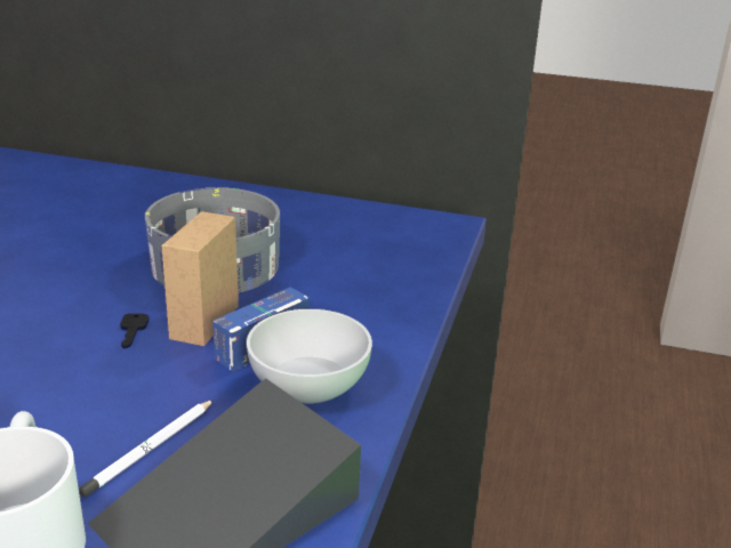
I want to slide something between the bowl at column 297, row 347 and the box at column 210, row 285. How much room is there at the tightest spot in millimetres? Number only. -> 52
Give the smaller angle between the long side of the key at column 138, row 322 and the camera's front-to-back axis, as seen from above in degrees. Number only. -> 2
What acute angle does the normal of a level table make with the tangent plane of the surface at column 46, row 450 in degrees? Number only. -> 0
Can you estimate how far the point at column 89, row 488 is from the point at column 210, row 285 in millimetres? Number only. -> 191
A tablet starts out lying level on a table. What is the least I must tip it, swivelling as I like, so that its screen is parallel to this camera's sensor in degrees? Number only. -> 62
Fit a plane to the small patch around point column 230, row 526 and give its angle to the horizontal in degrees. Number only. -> 18
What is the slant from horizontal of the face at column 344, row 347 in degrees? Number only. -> 58
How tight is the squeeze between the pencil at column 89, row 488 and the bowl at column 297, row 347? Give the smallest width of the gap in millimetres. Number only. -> 34
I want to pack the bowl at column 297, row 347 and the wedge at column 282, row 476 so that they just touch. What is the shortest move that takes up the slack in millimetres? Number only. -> 13
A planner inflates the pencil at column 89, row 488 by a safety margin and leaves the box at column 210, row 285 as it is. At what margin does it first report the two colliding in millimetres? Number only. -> 74
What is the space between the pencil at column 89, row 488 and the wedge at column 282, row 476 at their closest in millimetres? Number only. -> 18
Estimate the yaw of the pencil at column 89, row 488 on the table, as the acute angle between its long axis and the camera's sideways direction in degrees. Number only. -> 56
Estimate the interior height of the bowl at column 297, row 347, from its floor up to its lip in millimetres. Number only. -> 32
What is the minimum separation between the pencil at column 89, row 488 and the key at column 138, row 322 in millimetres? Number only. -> 99
